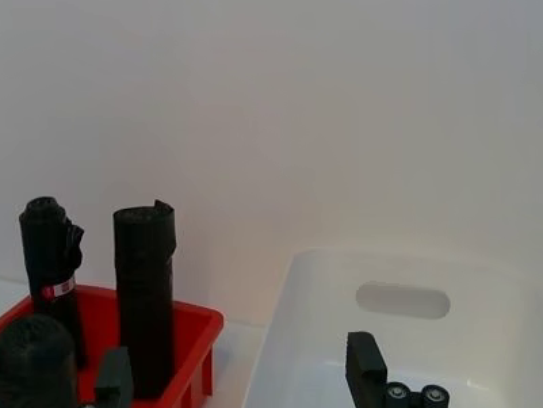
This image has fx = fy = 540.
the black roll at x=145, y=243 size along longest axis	16.3 cm
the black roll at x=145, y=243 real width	4.2 cm
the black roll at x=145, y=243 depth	40.7 cm
